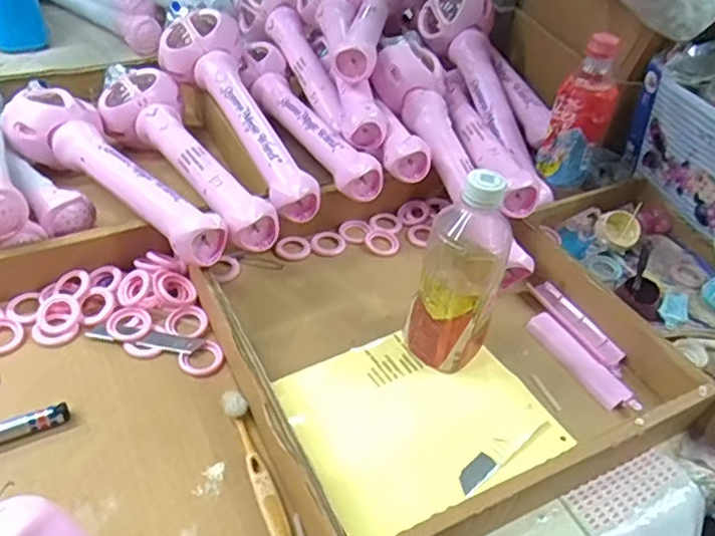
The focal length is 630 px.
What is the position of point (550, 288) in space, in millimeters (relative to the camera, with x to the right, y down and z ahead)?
(201, 21, 656)

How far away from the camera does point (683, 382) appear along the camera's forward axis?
539mm

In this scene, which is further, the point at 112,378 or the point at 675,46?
the point at 675,46

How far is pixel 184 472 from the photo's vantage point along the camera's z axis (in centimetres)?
47.7

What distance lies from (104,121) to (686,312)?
2.215ft

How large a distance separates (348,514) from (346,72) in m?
0.457

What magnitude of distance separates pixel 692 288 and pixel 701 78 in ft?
0.735

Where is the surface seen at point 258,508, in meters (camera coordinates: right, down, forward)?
(-0.072, 0.174, 0.457)

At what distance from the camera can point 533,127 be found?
766mm

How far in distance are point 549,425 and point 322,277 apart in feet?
0.842

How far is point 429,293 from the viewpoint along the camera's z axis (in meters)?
0.527

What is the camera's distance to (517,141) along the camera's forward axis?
0.748 meters

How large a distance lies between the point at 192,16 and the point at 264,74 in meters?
0.108

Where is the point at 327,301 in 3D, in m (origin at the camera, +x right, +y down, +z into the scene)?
(-0.029, 0.033, 0.618)

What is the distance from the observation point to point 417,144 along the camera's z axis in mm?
661

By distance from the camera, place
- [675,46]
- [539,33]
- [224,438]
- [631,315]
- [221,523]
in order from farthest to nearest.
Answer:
[539,33], [675,46], [631,315], [224,438], [221,523]

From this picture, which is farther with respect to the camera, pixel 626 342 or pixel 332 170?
pixel 332 170

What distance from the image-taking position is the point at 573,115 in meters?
0.673

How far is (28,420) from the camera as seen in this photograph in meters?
0.481

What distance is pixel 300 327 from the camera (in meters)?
0.596

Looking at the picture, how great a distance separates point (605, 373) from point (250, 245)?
13.65 inches

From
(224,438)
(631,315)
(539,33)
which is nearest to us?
(224,438)

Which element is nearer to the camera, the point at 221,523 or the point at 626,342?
the point at 221,523
